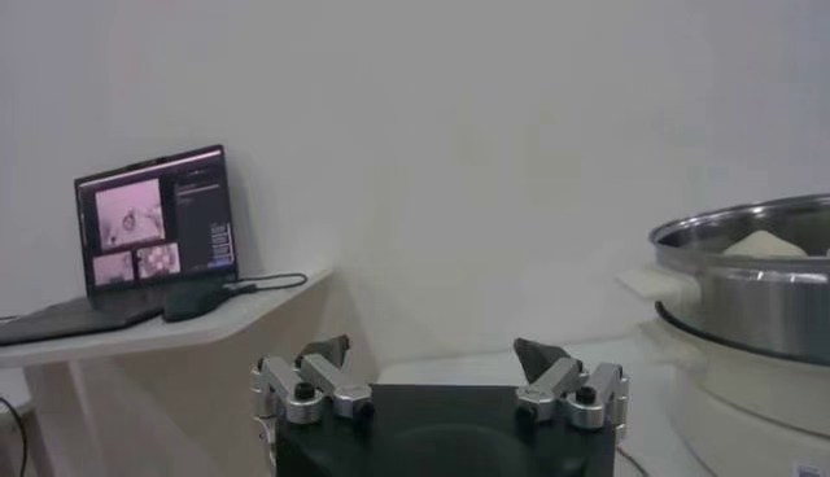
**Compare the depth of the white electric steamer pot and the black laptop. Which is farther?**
black laptop

